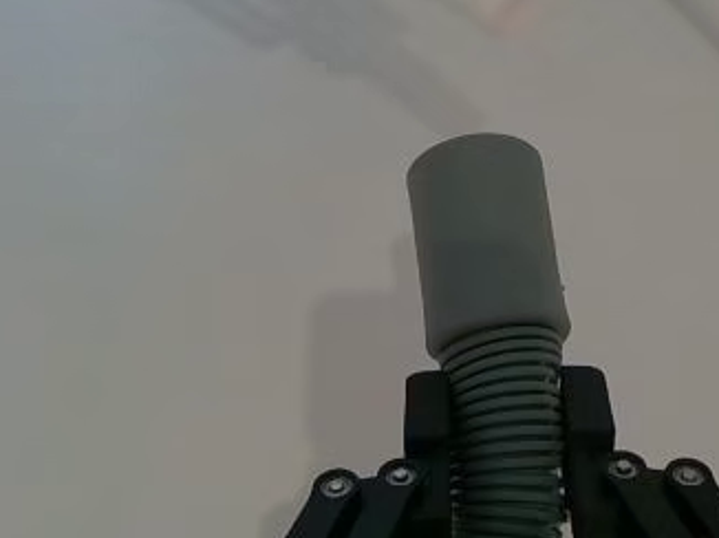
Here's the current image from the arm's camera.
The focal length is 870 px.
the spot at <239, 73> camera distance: 13.3 in
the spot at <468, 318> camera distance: 6.4 in
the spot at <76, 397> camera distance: 10.4 in
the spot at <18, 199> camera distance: 11.6 in
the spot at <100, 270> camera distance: 11.3 in
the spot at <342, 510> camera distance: 5.6 in
